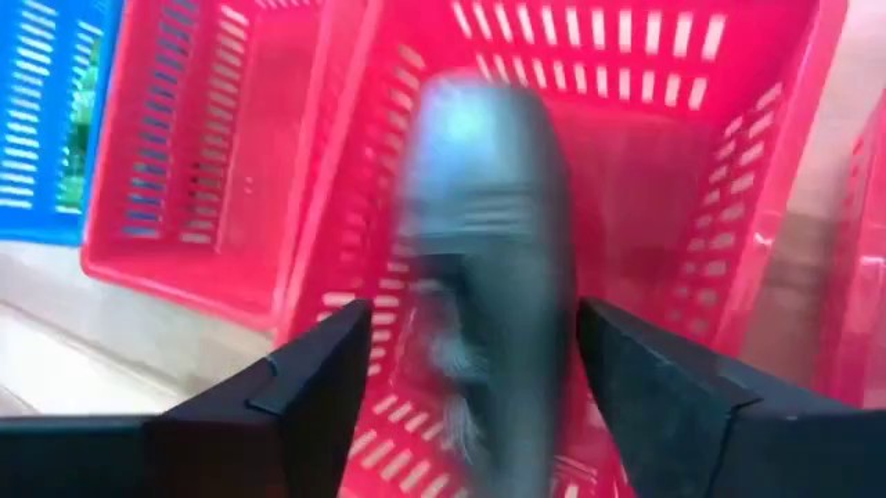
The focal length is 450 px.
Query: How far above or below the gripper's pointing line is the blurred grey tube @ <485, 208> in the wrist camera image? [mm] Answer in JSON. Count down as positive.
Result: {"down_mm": -25}
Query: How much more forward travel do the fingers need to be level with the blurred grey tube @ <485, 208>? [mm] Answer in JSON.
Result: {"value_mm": 15}
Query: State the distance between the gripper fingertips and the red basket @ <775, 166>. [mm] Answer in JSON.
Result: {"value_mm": 67}
